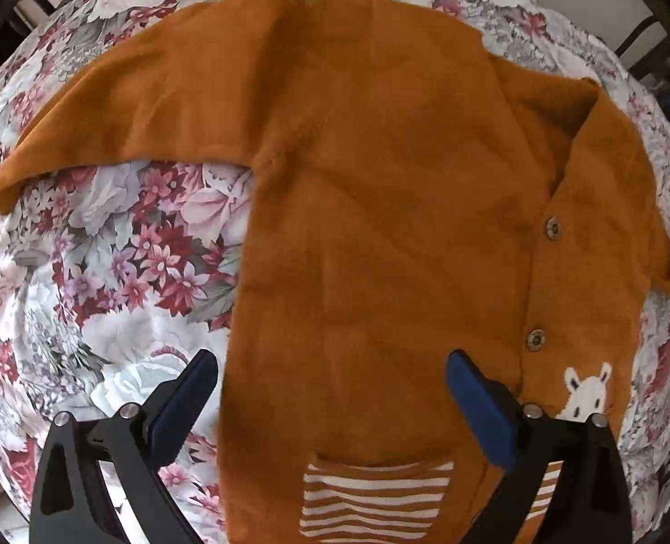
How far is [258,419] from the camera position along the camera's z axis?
0.422 feet

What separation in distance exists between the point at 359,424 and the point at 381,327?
0.054 metres

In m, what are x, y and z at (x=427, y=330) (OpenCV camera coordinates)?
(0.049, 0.031, 0.140)

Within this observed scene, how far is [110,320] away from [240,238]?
0.105m

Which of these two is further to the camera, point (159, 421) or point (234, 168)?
point (234, 168)

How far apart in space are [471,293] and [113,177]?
0.241m

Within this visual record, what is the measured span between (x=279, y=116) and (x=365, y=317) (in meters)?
0.128

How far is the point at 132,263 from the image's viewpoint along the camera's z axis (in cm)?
14.3

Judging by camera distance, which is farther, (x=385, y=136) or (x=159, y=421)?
(x=385, y=136)

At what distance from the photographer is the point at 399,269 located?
0.474ft

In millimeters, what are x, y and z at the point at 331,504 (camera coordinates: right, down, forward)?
(-1, 140, 124)

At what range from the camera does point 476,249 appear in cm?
14.8

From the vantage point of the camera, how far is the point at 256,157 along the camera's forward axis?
5.92 inches

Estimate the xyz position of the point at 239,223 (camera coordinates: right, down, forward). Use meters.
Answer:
(-0.055, -0.028, 0.153)

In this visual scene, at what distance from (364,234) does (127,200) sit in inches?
6.03

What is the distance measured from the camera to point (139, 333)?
140 millimetres

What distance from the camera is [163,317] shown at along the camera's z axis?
0.144 meters

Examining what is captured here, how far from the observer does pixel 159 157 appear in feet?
0.482

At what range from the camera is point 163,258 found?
147 millimetres

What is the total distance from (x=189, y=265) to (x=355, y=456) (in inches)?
5.70

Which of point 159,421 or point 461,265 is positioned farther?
point 461,265
